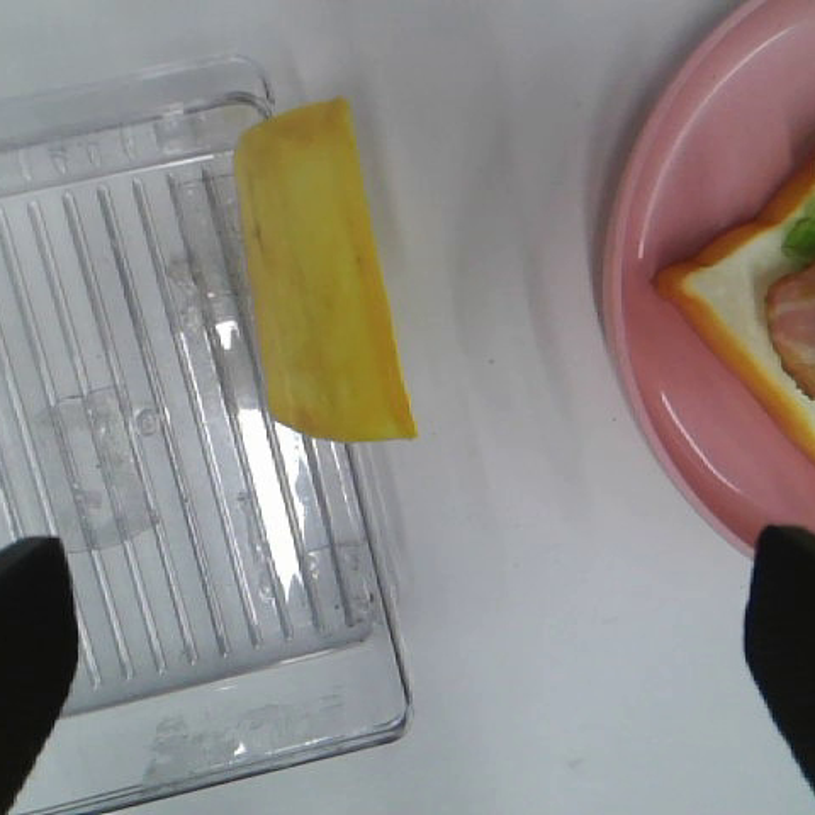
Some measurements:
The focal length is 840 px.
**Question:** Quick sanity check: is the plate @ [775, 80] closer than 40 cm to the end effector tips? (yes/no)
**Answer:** Yes.

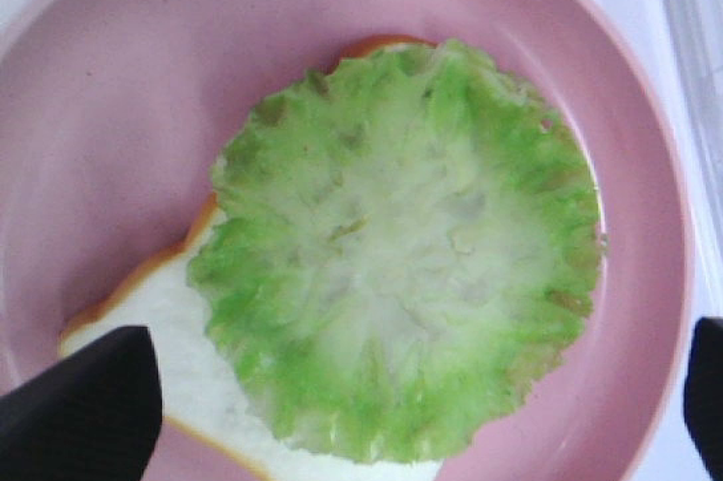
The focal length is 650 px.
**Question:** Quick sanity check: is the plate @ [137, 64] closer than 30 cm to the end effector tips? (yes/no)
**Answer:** Yes.

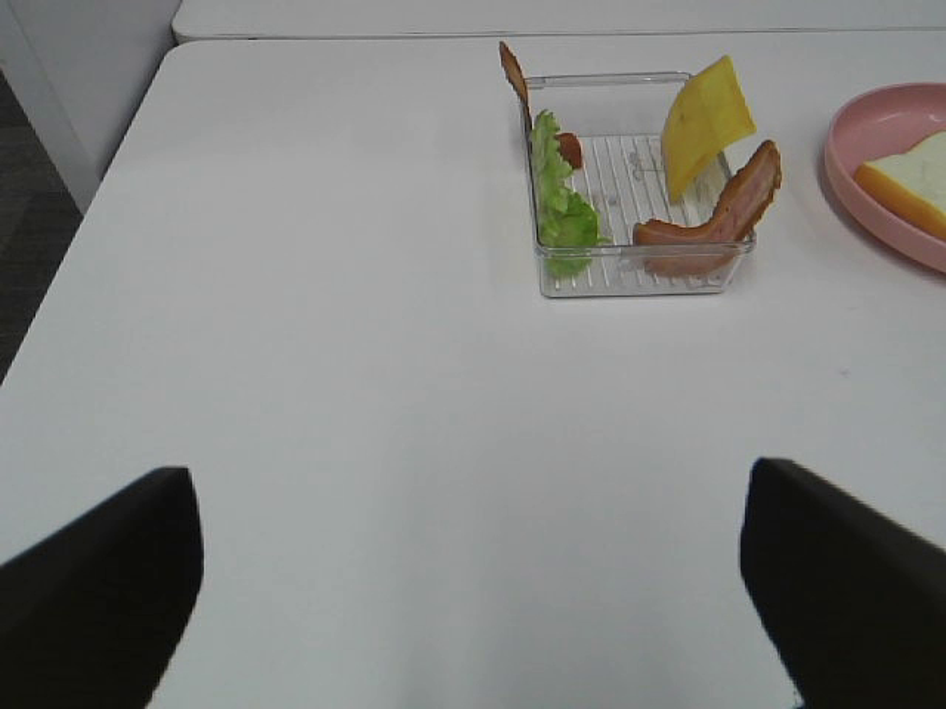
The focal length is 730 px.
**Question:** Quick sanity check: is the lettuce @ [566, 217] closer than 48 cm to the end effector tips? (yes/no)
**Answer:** Yes.

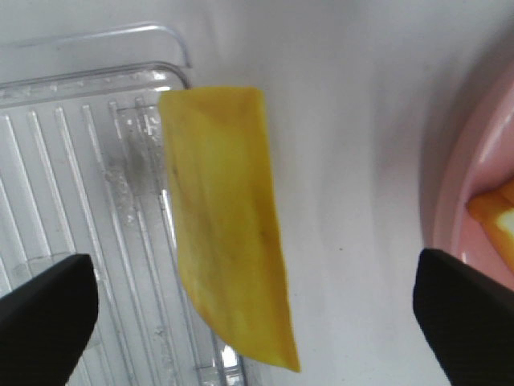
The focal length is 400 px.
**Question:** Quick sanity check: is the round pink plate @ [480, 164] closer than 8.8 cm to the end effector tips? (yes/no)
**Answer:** No.

